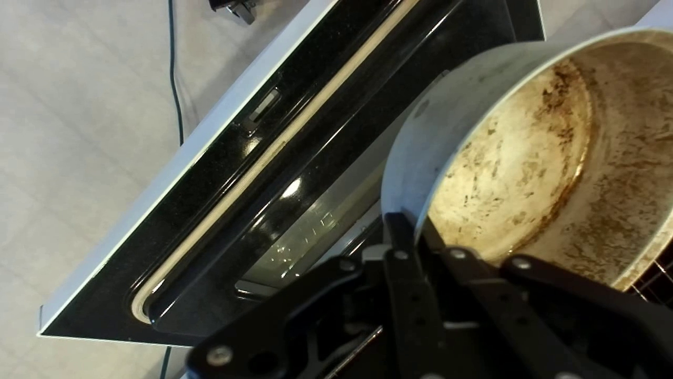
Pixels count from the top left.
(1) In three-dimensional space, how far apart are the point at 220,222 and the point at 403,324?
A. 67.7 cm
B. 188.0 cm
C. 112.8 cm
D. 40.6 cm
Solution: D
(2) Taking depth into account, what's the distance between the point at 551,82 and the point at 446,358?
A. 17.4 cm
B. 11.4 cm
Solution: A
(3) Find the depth of the point at 446,358.
A. 14.8 cm
B. 57.8 cm
C. 29.3 cm
D. 7.5 cm
Solution: D
(4) how far away is the point at 20,16 from the point at 549,99
A. 26.3 cm
B. 124.8 cm
C. 57.3 cm
D. 271.7 cm
Solution: B
